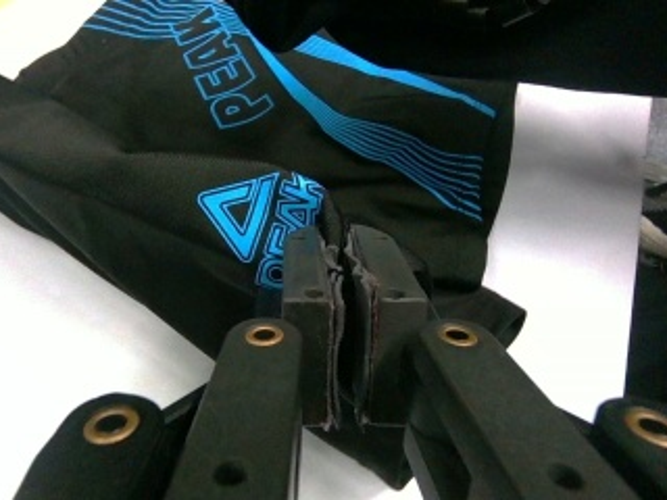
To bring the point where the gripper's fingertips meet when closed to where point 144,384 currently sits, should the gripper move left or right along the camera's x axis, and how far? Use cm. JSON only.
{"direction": "left", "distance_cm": 8.1}

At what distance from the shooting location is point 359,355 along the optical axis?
8.7 cm

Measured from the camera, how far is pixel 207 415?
0.184 feet

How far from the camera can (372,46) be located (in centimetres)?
19.3

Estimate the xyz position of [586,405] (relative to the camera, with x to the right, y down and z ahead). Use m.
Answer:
(0.109, 0.067, 0.205)

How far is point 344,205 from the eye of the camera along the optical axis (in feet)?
0.768

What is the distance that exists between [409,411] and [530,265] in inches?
7.43

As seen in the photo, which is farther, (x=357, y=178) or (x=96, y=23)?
(x=96, y=23)

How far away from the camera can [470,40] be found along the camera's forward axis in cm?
17.8

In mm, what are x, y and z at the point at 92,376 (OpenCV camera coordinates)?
(-106, 56, 190)

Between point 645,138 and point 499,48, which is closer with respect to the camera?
point 499,48

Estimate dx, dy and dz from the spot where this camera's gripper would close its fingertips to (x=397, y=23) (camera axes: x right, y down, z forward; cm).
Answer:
(2.6, -9.7, 6.8)

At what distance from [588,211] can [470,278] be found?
0.100 meters

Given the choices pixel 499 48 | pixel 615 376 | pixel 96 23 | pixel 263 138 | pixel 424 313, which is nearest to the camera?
pixel 424 313

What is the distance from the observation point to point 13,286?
21.3 centimetres

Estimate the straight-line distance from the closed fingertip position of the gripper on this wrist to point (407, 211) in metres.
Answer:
0.129

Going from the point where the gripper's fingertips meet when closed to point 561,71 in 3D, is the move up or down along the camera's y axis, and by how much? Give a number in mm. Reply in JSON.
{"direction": "up", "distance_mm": 75}

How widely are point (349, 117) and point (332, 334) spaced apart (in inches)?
9.17

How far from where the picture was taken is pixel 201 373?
195 millimetres

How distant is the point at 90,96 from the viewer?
0.288 metres

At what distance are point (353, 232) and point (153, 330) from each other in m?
0.130

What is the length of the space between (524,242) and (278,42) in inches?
6.55

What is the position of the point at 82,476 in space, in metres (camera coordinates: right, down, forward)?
(-0.028, 0.025, 0.048)

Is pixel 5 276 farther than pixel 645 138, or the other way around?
pixel 645 138

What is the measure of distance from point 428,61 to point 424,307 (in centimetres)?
14.2

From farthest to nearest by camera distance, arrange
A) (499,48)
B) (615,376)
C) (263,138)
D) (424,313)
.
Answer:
(263,138) > (615,376) > (499,48) > (424,313)

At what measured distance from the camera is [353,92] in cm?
31.2
